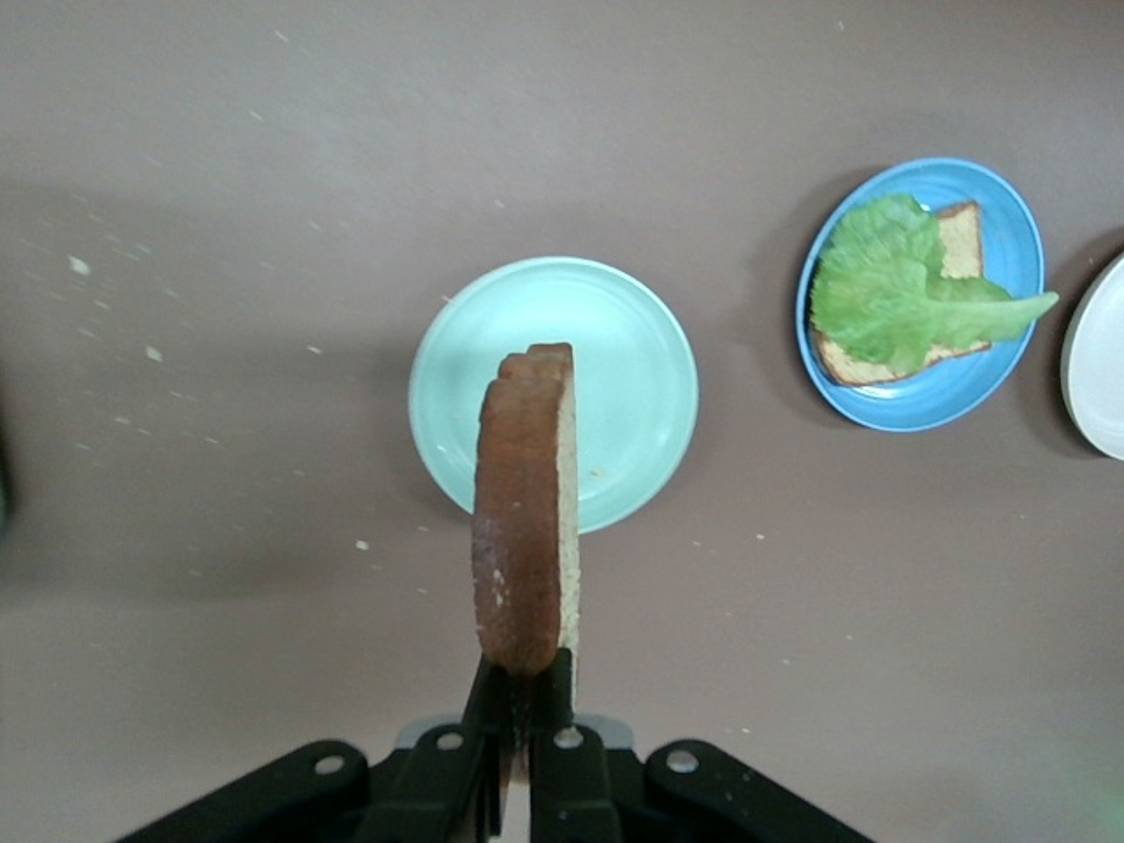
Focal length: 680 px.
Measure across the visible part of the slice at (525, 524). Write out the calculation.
Physical size ~ 7.9 cm
Edge pixels: (525, 353), (525, 675)
Size in pixels = 675 - 353 = 322 px
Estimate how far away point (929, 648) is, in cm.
62.1
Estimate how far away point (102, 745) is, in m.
0.510
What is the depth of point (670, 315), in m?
0.466
